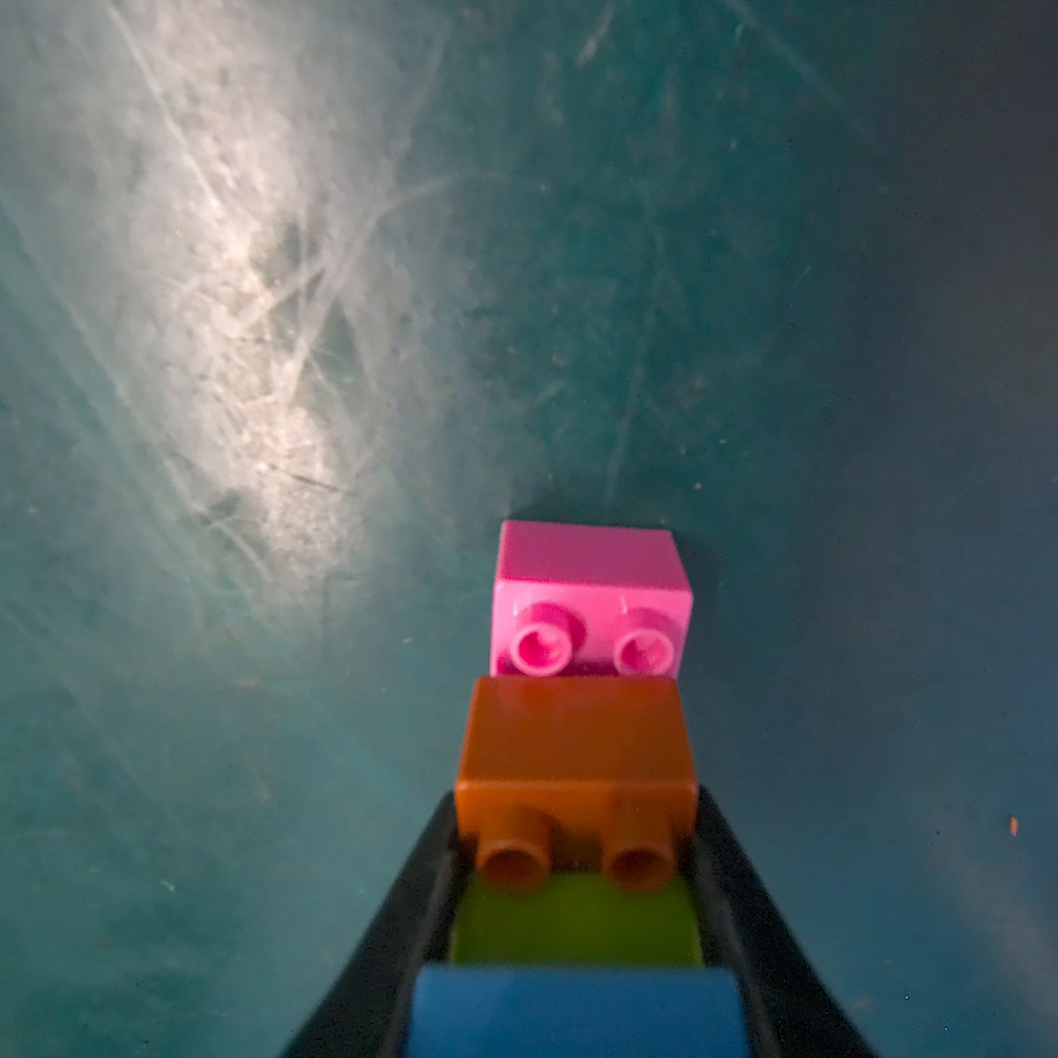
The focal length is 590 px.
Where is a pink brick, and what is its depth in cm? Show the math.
Position in the image: (592, 596)
Opposite edges: (493, 597), (692, 606)
Apparent size = sqrt((692 - 493)^2 + (606 - 597)^2) = 199 px
True size: about 3.0 cm
Depth = focal length * true size / apparent size = 590 * 3.0 / 199 = 8.9 cm
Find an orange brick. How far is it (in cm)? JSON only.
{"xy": [572, 742], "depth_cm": 8.0}
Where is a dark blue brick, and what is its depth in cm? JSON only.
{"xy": [577, 1013], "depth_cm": 5.5}
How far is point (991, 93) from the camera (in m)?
0.083
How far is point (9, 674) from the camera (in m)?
0.119
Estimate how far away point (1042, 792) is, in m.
0.142
